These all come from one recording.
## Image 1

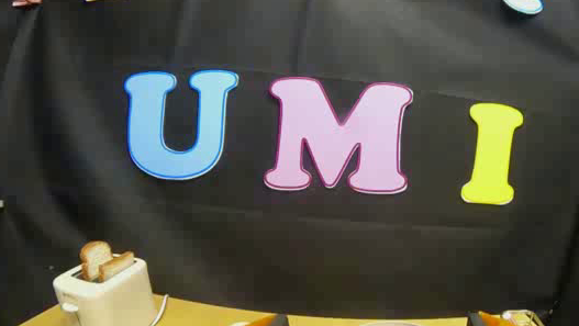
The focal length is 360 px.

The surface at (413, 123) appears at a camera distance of 0.846 m.
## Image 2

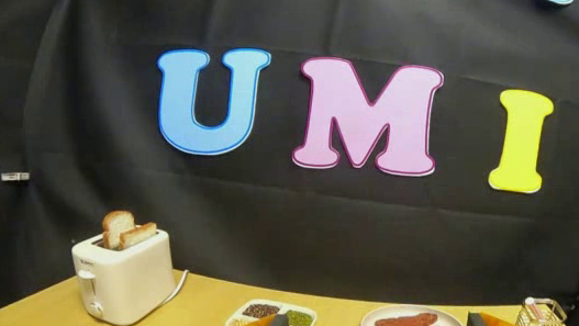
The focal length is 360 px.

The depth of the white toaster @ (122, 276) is 0.592 m.
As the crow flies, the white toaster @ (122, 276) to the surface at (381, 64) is 0.783 m.
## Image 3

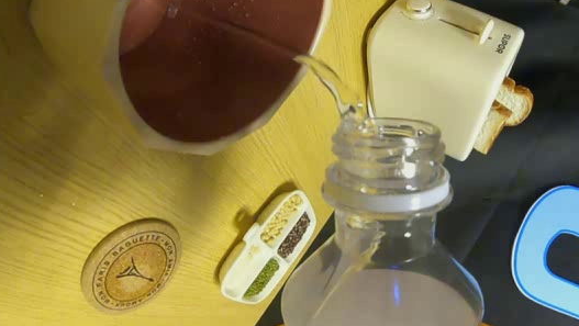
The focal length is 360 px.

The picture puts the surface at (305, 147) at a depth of 0.409 m.
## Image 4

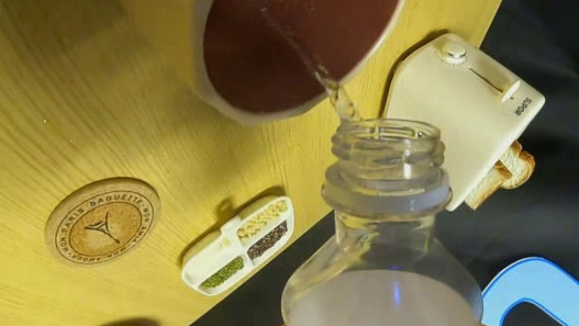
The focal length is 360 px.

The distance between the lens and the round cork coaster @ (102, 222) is 0.238 m.
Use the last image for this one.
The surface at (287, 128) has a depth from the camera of 0.339 m.
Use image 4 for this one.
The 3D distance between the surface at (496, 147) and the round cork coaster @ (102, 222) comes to 0.372 m.
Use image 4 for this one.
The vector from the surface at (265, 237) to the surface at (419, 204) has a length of 0.345 m.
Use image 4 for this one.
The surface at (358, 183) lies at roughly 0.089 m from the camera.
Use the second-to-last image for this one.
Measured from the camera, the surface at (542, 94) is 0.660 m away.
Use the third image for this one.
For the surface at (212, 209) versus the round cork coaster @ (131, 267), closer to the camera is the round cork coaster @ (131, 267).
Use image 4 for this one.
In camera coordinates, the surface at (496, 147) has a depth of 0.330 m.
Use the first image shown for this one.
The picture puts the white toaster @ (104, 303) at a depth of 0.557 m.
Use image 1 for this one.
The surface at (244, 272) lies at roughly 0.897 m from the camera.
